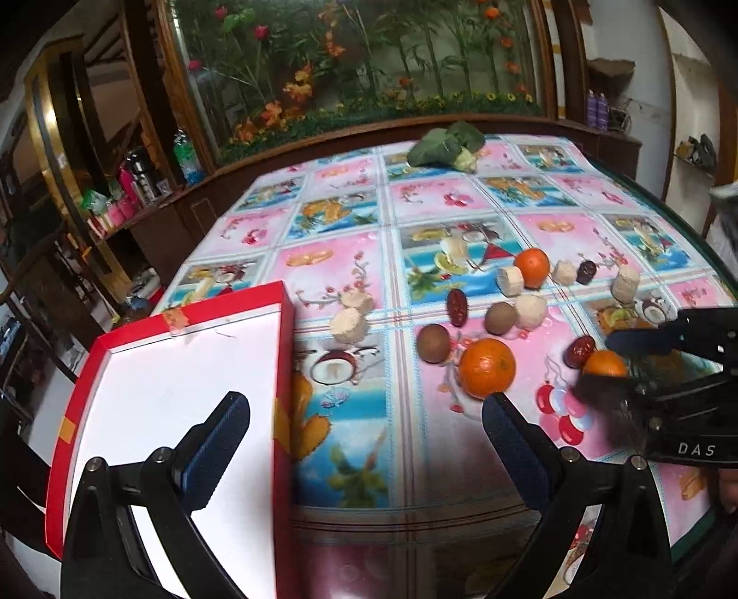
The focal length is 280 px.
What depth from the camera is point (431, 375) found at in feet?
0.57

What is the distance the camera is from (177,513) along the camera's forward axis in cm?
4.1

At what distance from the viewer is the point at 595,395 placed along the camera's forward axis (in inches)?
5.19

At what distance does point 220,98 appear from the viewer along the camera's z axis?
3.170 feet

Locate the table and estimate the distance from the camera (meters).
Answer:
[350, 257], 0.289 meters

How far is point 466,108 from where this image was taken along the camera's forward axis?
3.362ft

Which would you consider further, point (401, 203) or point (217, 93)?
point (217, 93)

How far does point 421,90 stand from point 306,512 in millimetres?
1461

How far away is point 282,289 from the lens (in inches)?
8.71

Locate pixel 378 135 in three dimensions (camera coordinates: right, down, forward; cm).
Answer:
(5.6, -77.9, 108.2)

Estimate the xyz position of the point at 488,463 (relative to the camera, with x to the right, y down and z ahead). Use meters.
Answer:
(0.065, 0.081, 0.126)

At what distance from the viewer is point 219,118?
40.95 inches

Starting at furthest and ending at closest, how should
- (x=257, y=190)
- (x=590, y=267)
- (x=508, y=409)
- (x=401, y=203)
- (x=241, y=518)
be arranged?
(x=257, y=190)
(x=401, y=203)
(x=590, y=267)
(x=241, y=518)
(x=508, y=409)

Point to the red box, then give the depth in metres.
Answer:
(193, 396), 0.186 metres

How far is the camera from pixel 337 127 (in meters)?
1.12

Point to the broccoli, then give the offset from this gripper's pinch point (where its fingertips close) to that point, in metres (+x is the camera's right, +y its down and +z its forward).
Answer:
(445,146), offset (0.133, -0.312, 0.275)

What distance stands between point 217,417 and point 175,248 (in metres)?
1.60

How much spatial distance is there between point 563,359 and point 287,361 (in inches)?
7.44

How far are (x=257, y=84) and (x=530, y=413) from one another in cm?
150.3

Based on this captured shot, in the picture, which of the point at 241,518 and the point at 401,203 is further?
the point at 401,203
